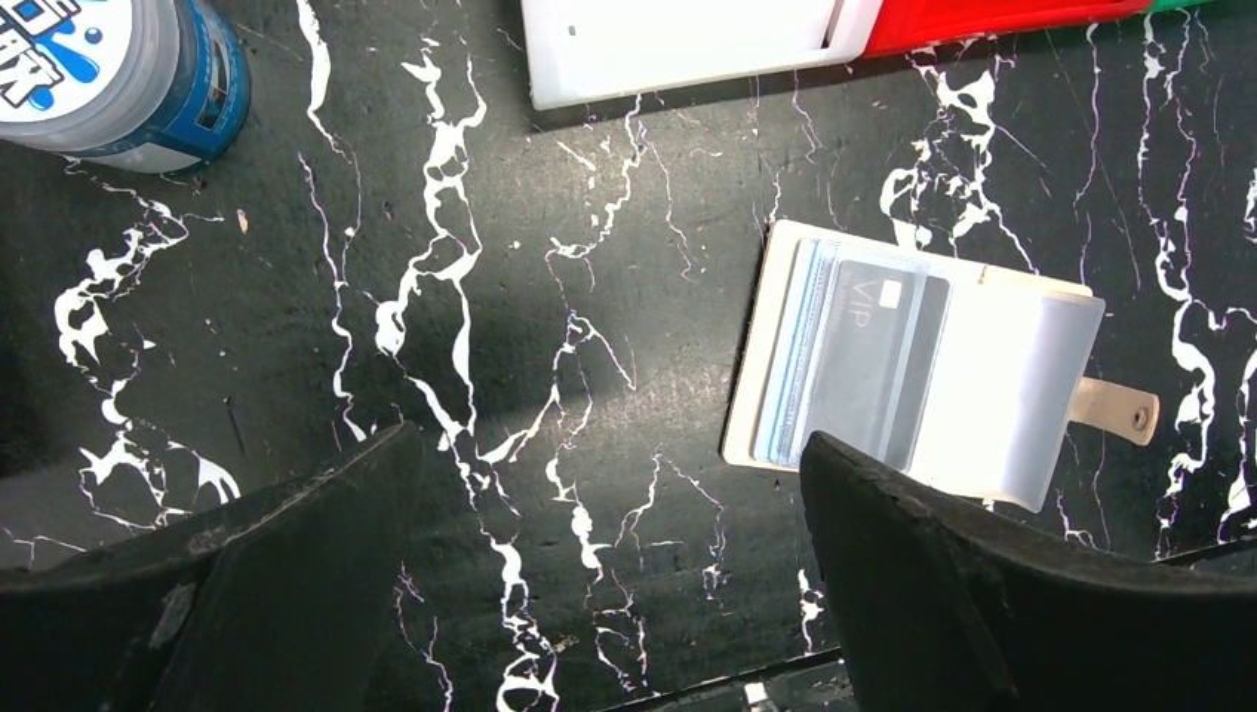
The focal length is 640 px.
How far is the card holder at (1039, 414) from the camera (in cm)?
25.8
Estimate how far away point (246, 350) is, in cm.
23.7
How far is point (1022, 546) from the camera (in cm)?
7.9
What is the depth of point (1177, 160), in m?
0.29
